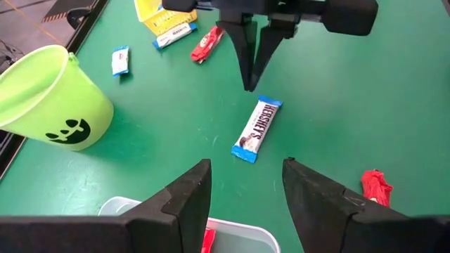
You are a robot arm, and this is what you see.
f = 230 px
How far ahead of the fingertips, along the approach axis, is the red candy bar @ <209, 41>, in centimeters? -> 33.4
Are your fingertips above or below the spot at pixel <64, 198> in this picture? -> above
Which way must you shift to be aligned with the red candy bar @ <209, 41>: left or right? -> left
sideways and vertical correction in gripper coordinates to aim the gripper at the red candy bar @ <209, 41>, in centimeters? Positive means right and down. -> (-4.2, -6.4)
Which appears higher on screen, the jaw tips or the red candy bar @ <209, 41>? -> the red candy bar @ <209, 41>
